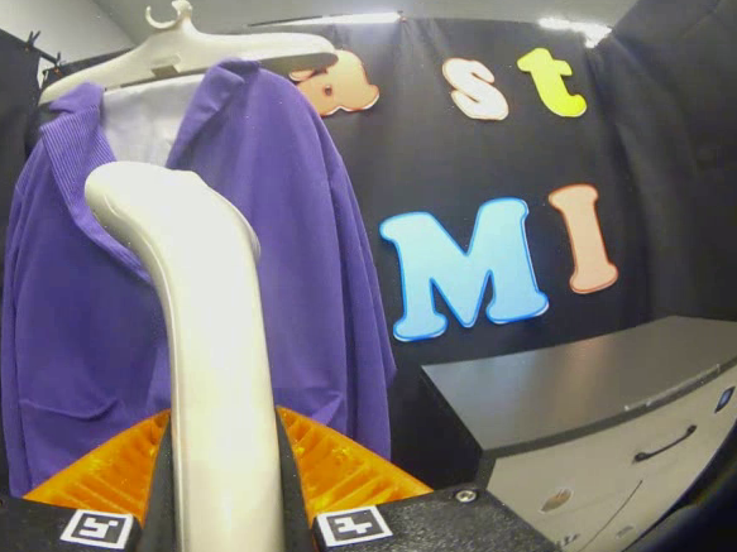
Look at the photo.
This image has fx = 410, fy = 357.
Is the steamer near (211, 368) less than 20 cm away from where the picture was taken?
Yes

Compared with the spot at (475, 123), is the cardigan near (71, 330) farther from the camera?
No

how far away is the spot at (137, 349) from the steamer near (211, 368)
Approximately 253 mm.

